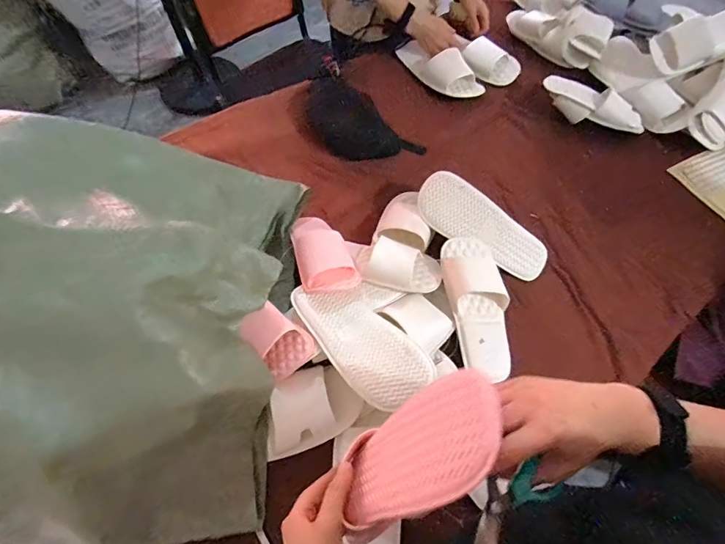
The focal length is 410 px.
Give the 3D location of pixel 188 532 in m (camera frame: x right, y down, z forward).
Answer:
(-0.224, 0.339, 0.549)

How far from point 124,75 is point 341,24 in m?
1.436

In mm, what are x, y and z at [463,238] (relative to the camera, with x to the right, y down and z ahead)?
(184, -60, 734)

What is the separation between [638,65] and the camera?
0.950 m

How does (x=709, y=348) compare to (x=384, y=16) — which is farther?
(x=384, y=16)

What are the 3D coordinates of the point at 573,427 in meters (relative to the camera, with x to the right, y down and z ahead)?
(0.167, 0.123, 0.315)

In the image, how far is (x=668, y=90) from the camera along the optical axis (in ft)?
3.013

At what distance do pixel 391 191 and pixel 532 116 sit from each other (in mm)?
433

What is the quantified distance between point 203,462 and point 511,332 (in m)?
0.518

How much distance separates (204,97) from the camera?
2.161m

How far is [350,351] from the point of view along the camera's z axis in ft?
2.027

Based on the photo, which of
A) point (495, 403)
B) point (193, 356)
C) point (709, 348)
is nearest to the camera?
point (495, 403)

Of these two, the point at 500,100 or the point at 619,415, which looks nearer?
the point at 619,415

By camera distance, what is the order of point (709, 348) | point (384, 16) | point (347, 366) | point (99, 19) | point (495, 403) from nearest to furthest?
point (495, 403), point (347, 366), point (709, 348), point (384, 16), point (99, 19)

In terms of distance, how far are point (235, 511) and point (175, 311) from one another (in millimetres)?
289

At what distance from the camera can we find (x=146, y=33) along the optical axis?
6.506 feet

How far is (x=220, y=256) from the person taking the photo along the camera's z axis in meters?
0.575

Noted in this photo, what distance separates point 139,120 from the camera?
2143 millimetres

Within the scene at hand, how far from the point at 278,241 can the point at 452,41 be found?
68.5cm

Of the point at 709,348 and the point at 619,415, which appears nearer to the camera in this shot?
the point at 619,415

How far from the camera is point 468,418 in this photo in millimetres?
320

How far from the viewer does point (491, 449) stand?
0.977ft

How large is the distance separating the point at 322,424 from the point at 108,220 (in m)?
0.395
